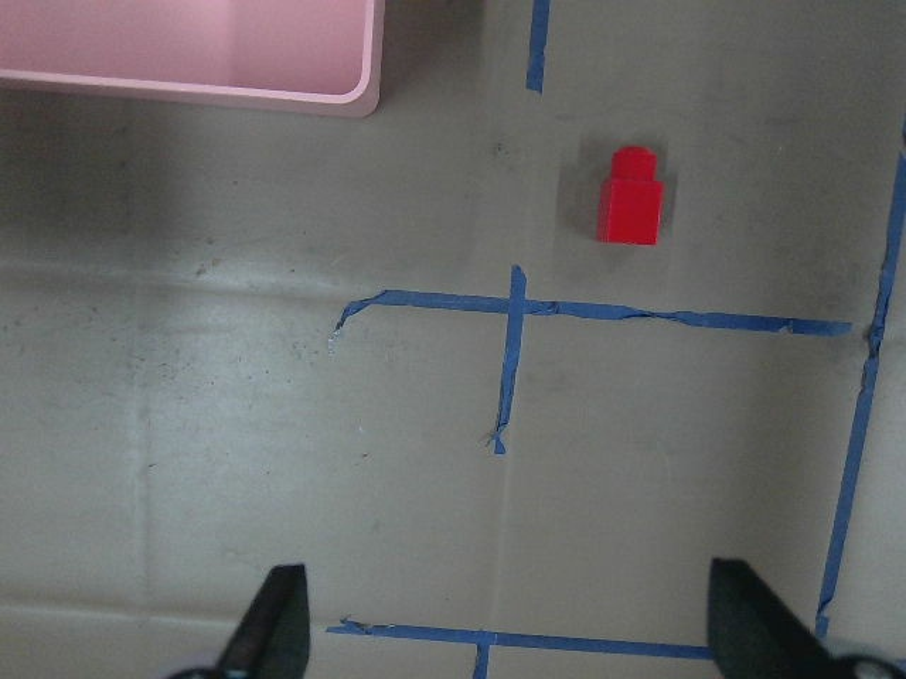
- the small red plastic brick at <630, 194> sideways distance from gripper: right by 0.09 m
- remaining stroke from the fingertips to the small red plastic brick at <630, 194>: 0.24 m
